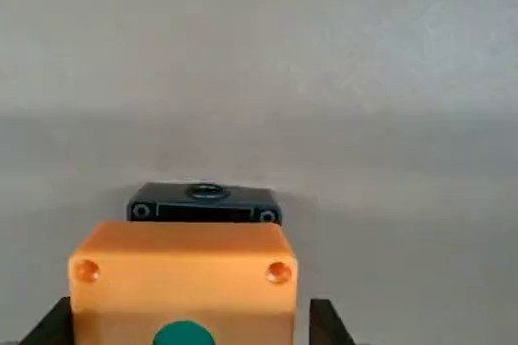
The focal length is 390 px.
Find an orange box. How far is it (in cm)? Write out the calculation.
Pixel: (141, 277)
Endpoints: (74, 317), (293, 317)
Apparent size = 293 - 74 = 219 px
True size ≈ 7.3 cm
Distance = focal length * true size / apparent size = 390 * 7.3 / 219 = 13.0 cm
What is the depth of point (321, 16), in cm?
18.5
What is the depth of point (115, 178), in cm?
20.2
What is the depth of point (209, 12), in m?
0.18
